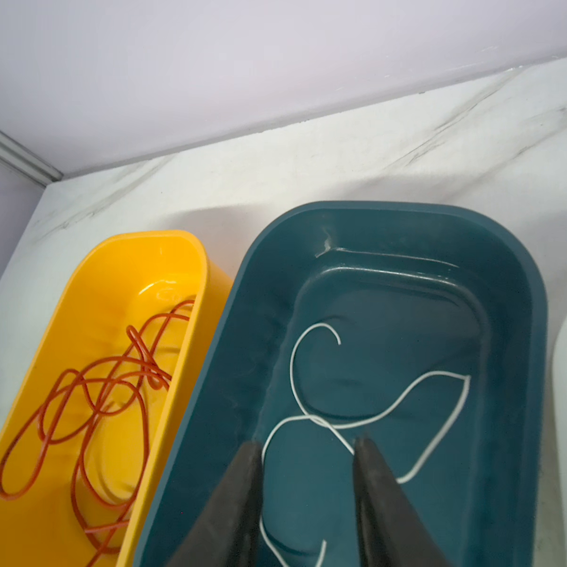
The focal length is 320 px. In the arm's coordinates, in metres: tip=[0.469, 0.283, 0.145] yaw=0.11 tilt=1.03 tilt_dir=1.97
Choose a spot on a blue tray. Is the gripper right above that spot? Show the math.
Blue tray: pixel (424, 282)
Going straight down, the gripper lands at: (385, 456)
Gap right in the image ≈ 0.040 m
Gap up in the image ≈ 0.097 m
Image right, in the arm's axes = (cos(yaw), sin(yaw)) = (cos(0.11), sin(0.11)) = (0.994, 0.110)
Image up, in the arm's axes = (-sin(yaw), cos(yaw)) = (-0.110, 0.994)
Move = gap right × image right + gap up × image up = 0.040 × (0.994, 0.110) + 0.097 × (-0.110, 0.994) = (0.029, 0.101) m
New position = tip + move = (0.469, 0.283) + (0.029, 0.101) = (0.498, 0.384) m
Distance to move = √(0.029² + 0.101²) = 0.105 m
Lined up (within 0.02 m)? 0.105 ≥ 0.02, so no
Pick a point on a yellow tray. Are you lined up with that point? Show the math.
Yellow tray: pixel (141, 272)
Going straight down, the gripper lands at: (385, 456)
Gap right in the image ≈ -0.216 m
Gap up in the image ≈ 0.152 m
Image right, in the arm's axes = (cos(yaw), sin(yaw)) = (cos(0.11), sin(0.11)) = (0.994, 0.110)
Image up, in the arm's axes = (-sin(yaw), cos(yaw)) = (-0.110, 0.994)
Move = gap right × image right + gap up × image up = -0.216 × (0.994, 0.110) + 0.152 × (-0.110, 0.994) = (-0.231, 0.127) m
New position = tip + move = (0.469, 0.283) + (-0.231, 0.127) = (0.238, 0.410) m
Distance to move = √((-0.231)² + 0.127²) = 0.264 m
Lined up (within 0.02 m)? 0.264 ≥ 0.02, so no
